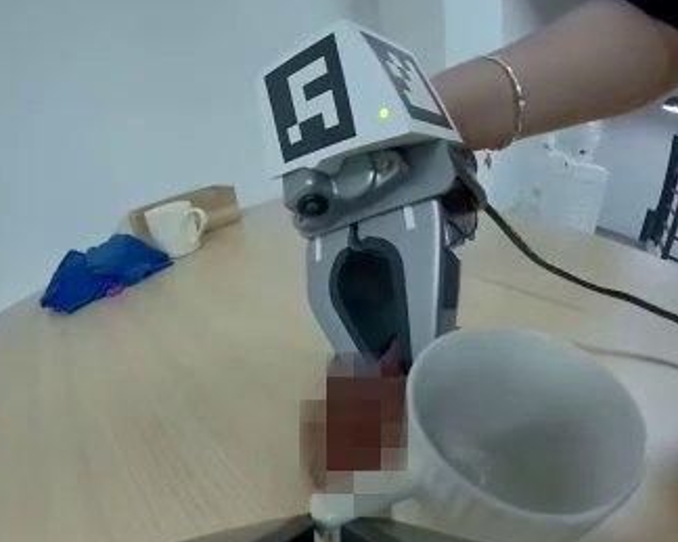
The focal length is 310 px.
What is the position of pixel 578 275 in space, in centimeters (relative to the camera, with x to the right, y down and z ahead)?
(33.0, -1.0, 39.1)

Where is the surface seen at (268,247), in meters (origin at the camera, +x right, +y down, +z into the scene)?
(-0.122, -0.043, 0.558)

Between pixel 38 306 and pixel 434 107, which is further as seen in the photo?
pixel 38 306

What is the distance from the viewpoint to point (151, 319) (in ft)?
1.194

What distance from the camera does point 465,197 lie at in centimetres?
19.2

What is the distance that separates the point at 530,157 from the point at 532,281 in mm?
1308

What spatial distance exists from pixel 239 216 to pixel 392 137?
67.4 cm

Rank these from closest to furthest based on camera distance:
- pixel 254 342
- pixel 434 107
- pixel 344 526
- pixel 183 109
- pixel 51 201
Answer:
pixel 344 526 → pixel 434 107 → pixel 254 342 → pixel 51 201 → pixel 183 109

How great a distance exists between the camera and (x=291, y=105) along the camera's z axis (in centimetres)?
16.6

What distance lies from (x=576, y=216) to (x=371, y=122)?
158.1 centimetres

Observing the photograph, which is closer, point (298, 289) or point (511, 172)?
point (298, 289)

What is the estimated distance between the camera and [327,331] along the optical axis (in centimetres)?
20.1

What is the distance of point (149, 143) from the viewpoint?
68.1cm

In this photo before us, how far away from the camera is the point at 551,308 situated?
316 millimetres

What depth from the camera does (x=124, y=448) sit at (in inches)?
7.04

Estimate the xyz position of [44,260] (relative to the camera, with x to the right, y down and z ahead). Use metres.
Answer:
(-0.652, -0.062, 0.559)

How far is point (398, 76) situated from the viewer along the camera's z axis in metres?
0.146

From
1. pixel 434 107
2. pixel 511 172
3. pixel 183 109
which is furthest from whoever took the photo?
pixel 511 172

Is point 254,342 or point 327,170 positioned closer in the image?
point 327,170

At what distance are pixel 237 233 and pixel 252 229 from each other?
3.4 centimetres

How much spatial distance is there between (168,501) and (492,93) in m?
0.339

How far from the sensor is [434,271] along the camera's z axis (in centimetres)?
15.9

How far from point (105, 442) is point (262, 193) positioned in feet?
2.696
